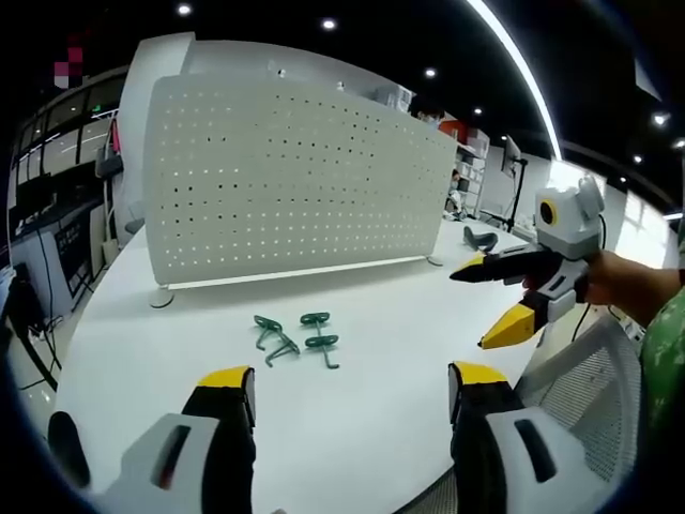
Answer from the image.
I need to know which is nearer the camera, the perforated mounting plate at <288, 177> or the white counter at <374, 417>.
The white counter, it seems.
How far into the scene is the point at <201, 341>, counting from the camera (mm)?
I'd estimate 246 millimeters.
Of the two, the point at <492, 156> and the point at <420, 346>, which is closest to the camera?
The point at <420, 346> is nearer the lens.
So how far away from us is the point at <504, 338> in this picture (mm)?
Close to 136 millimeters.
